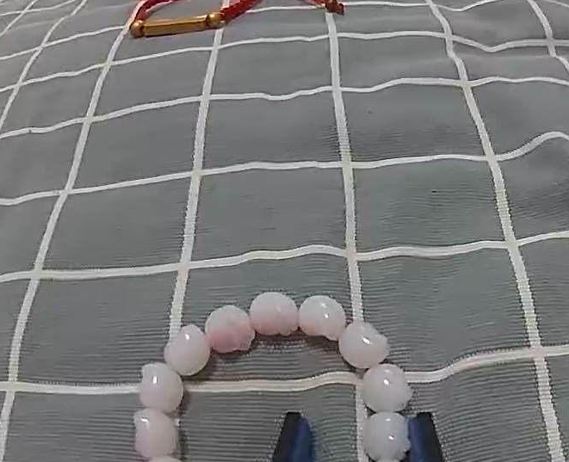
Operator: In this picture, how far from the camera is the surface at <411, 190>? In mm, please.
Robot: I'd estimate 160 millimetres.
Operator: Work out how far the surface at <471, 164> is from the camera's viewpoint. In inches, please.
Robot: Estimated at 6.4 inches.
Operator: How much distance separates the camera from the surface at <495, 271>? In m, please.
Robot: About 0.139 metres from the camera.
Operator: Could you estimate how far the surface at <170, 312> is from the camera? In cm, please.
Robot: It's about 14.0 centimetres away.
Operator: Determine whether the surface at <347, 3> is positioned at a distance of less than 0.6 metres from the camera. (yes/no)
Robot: yes
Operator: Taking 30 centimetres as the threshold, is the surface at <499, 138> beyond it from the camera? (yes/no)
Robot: no
